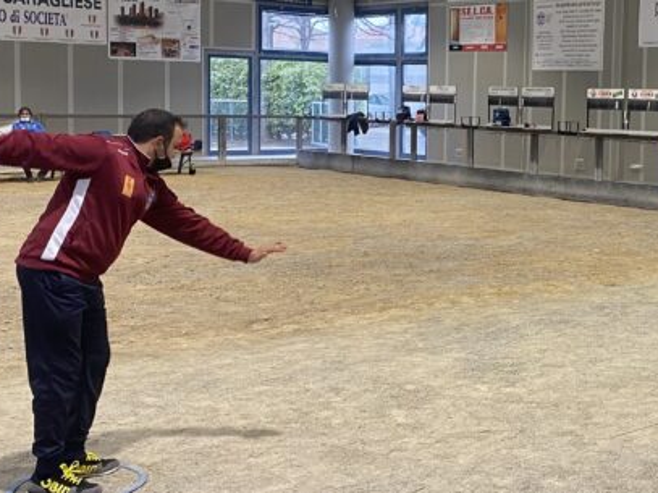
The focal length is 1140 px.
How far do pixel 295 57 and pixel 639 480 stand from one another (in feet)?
75.4

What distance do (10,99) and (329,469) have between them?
19386mm

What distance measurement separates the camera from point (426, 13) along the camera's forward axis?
80.5 ft

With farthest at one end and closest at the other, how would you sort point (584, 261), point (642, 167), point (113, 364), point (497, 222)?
point (642, 167) → point (497, 222) → point (584, 261) → point (113, 364)

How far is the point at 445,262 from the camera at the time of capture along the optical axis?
11.1 meters

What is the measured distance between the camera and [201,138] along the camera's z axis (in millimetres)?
25242

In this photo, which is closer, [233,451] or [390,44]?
[233,451]

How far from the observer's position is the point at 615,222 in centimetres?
1514

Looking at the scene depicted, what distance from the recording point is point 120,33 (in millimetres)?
23559

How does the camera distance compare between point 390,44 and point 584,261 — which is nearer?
point 584,261

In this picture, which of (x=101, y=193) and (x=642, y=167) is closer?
(x=101, y=193)

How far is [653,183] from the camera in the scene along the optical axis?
17328mm

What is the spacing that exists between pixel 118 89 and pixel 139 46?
103 centimetres

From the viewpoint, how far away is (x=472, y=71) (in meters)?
23.3

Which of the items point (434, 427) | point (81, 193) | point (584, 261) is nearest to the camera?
point (81, 193)

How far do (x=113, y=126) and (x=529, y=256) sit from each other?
14266 mm

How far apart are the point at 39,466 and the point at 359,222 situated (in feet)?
33.8

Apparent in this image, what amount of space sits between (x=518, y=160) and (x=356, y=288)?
455 inches

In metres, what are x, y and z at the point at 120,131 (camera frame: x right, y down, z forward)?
(-4.35, -2.40, 24.14)

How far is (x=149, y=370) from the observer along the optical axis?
6.79 m

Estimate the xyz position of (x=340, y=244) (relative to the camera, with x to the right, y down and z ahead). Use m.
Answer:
(0.12, -0.02, 12.35)

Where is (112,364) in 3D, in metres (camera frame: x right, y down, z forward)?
(-1.31, 0.72, 7.00)

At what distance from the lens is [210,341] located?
25.2 ft
